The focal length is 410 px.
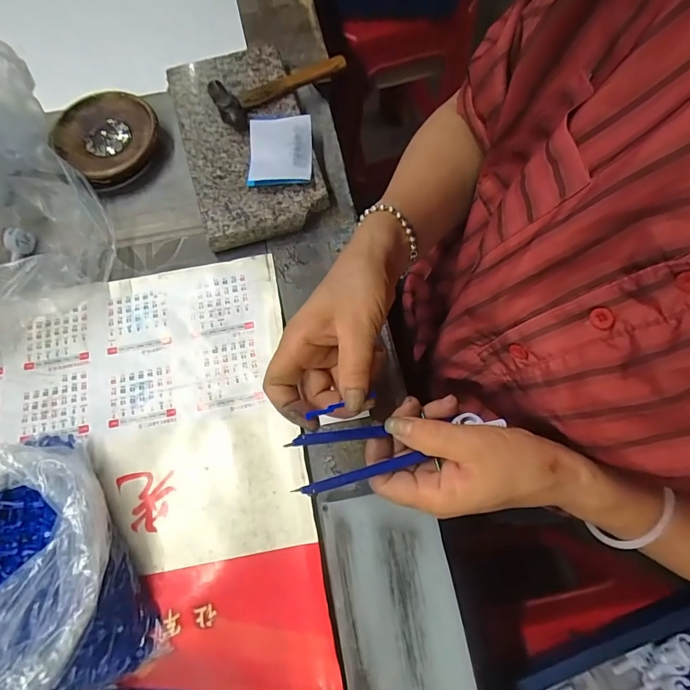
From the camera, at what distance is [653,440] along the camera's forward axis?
23.6 cm

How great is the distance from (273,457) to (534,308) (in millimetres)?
237

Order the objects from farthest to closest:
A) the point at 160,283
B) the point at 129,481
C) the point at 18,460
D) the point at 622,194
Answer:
the point at 160,283
the point at 129,481
the point at 18,460
the point at 622,194

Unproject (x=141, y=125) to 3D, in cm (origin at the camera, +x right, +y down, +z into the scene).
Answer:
(-23.0, -24.7, 45.0)

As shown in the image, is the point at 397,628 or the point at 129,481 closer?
the point at 397,628

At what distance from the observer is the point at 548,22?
23.0 centimetres

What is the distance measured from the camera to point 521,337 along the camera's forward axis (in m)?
0.28

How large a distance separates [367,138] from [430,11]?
2.014 ft

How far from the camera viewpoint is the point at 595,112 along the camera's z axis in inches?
9.09

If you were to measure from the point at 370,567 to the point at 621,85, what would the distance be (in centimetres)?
34.9

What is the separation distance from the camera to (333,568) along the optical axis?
1.076 feet

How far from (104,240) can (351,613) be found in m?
0.42

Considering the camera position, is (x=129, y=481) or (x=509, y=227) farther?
(x=129, y=481)

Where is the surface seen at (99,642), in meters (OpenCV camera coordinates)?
(-0.178, 0.216, 0.286)

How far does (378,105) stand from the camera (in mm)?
1253

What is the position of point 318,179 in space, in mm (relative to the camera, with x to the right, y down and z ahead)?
(-28, -170, 421)

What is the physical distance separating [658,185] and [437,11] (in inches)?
29.08

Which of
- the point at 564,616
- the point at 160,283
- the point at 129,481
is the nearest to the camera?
the point at 129,481

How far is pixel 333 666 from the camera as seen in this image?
1.005 feet

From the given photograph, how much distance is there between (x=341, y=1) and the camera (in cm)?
67.1

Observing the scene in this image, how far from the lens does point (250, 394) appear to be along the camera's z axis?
37.3 cm

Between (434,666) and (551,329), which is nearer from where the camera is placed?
(551,329)

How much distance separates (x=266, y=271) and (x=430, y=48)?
679 mm
